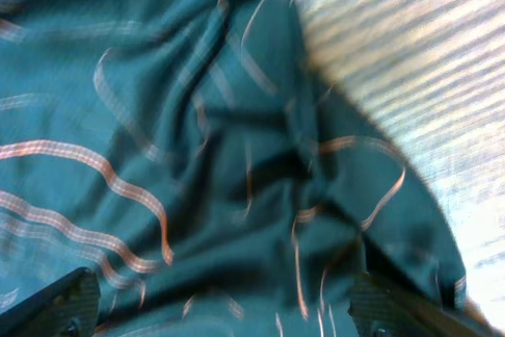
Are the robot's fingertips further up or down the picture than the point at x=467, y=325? Up.
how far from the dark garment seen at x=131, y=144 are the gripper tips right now 3.1 inches.
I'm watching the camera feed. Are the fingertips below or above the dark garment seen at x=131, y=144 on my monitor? Below.
